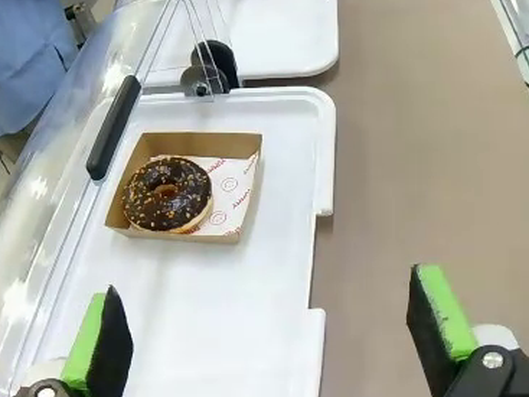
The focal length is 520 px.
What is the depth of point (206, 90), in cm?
63.5
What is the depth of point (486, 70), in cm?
66.0
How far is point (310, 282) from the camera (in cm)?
46.1
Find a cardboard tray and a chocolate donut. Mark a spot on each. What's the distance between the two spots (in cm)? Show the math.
Cardboard tray: at (225, 145), depth ≈ 58.4 cm
Chocolate donut: at (167, 194), depth ≈ 54.2 cm
Difference in the image plane ≈ 8.0 cm
Depth difference = 58.4 − 54.2 = 4.2 cm
Distance = √(difference in the image plane² + depth difference²) = √(8.0² + 4.2²) = 9.0 cm
